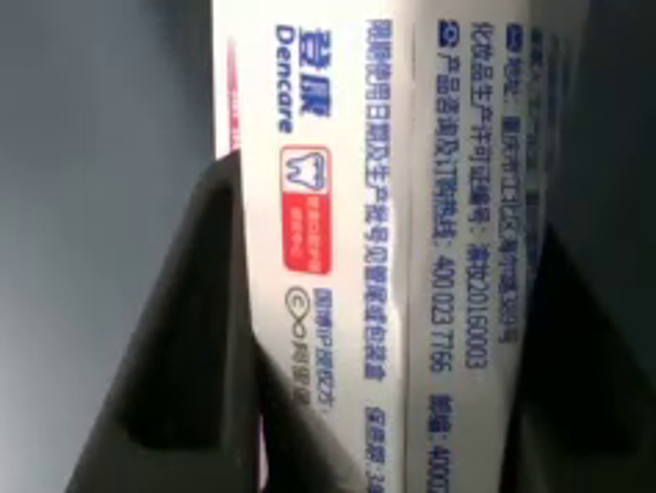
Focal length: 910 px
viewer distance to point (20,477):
0.196 m.
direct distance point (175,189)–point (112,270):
0.024 m.
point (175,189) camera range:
0.215 m.
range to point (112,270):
0.208 m.
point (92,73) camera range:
0.219 m.
